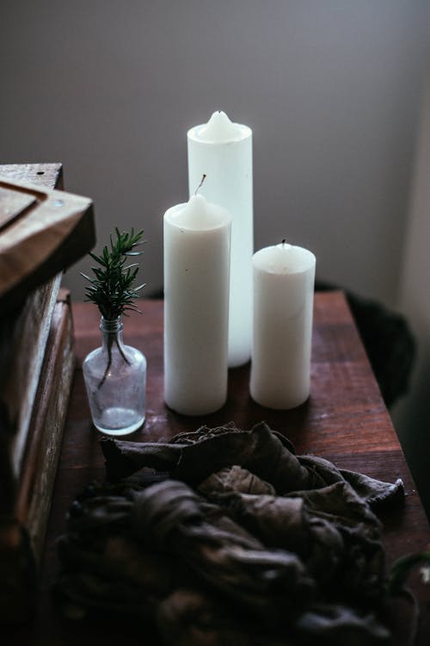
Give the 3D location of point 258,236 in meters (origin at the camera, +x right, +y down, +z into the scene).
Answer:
(0.08, -0.16, 1.36)

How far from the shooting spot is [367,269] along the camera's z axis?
1408 mm

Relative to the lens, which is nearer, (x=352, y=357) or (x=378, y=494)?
(x=378, y=494)

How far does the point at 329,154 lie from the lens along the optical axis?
1.29m

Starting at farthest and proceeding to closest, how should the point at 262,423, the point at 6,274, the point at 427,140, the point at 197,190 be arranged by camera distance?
the point at 427,140 → the point at 197,190 → the point at 262,423 → the point at 6,274

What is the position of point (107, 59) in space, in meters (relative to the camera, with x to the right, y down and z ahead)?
(-0.18, -0.43, 1.20)

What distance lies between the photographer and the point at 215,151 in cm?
79

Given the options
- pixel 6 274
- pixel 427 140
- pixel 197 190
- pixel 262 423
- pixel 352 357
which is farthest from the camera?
pixel 427 140

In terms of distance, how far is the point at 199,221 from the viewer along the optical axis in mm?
739

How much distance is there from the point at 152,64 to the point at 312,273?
601 millimetres

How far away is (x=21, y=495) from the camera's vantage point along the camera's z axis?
1.91 feet

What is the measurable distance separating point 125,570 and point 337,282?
946 mm

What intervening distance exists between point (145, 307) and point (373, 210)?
1.70ft

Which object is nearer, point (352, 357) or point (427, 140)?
point (352, 357)

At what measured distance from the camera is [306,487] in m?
0.68

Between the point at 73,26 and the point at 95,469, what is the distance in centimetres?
76

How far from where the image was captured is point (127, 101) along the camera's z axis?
4.05 feet

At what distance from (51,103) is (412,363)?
73cm

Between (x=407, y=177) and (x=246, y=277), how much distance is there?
0.57m

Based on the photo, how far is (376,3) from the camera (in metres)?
1.18

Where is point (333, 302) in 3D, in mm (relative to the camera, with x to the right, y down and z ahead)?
(173, -30, 1075)

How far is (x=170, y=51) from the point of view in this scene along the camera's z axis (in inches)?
47.3

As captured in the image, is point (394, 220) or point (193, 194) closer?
point (193, 194)
